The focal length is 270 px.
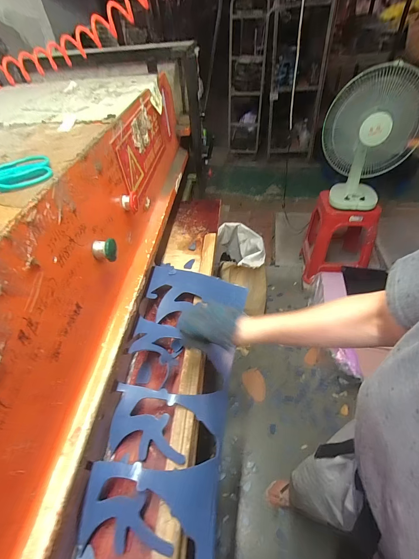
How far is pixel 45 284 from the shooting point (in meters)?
0.324

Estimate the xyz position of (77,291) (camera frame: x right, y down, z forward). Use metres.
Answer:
(-0.186, 0.021, 0.384)

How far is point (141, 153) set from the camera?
64.1 cm

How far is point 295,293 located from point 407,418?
1.611m

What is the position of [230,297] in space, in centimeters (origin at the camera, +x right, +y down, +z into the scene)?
(4.8, 4.6, 61.3)

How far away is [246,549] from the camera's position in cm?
90.5

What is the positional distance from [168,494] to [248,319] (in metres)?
0.262

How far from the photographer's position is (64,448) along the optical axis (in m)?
0.321

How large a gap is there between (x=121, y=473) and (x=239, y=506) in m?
0.950

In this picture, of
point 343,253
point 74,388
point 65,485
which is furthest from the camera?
point 343,253

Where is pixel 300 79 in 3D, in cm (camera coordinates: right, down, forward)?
(73.5, -158.2, 232.1)

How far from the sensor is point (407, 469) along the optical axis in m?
0.200

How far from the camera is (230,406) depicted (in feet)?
4.137

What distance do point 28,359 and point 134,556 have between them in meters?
0.294

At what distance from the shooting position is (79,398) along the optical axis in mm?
365

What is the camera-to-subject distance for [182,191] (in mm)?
1105

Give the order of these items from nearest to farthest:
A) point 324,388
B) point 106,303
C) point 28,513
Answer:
point 28,513 → point 106,303 → point 324,388

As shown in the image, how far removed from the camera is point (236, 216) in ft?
7.593

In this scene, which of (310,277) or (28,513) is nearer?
(28,513)

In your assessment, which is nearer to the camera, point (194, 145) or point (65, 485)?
point (65, 485)

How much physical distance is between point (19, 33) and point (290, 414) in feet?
7.747

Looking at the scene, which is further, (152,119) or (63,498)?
(152,119)

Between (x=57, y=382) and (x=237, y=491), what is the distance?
106.1 centimetres
